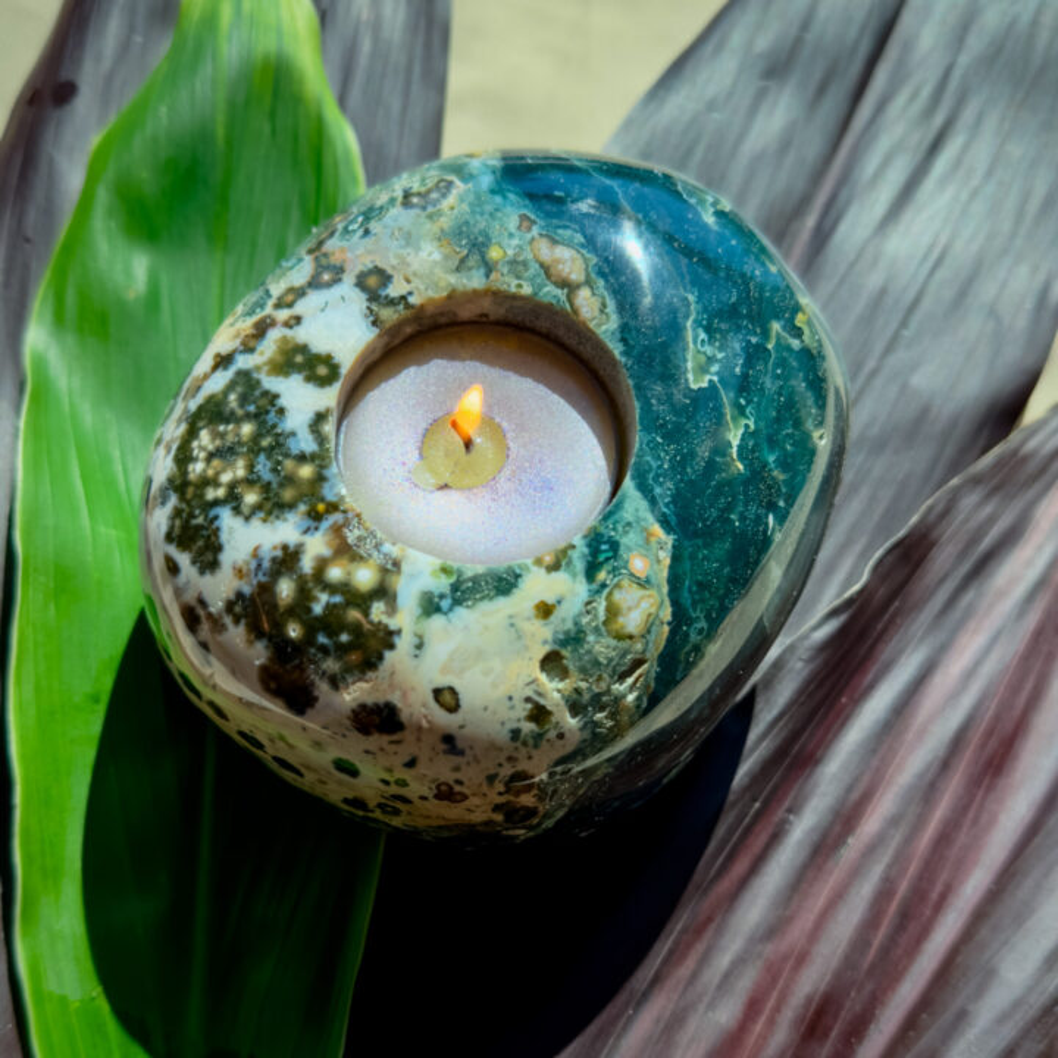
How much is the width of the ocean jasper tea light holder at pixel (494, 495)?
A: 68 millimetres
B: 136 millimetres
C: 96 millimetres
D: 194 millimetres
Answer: C
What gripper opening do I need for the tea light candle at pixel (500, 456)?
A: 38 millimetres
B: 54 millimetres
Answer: A
